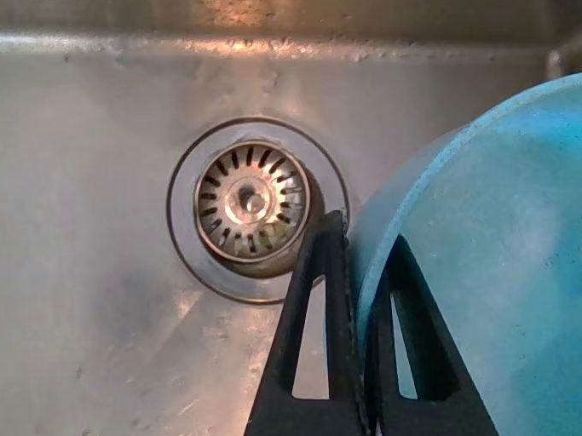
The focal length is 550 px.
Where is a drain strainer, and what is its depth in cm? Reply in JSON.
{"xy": [257, 183], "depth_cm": 35.2}
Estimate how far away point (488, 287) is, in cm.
18.5
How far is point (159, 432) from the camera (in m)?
0.329
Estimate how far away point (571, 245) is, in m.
0.186
